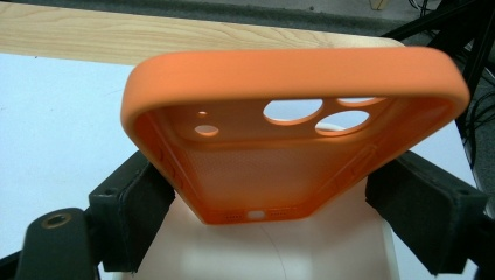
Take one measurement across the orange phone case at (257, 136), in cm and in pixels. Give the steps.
Physical span ~ 6.6 cm
Edge pixels: (131, 140), (434, 131)
Span in pixels = sqrt((434 - 131)**2 + (140 - 131)**2) = 303 px
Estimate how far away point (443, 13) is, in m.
0.89
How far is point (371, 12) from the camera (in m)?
1.32
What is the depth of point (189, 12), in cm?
125.1
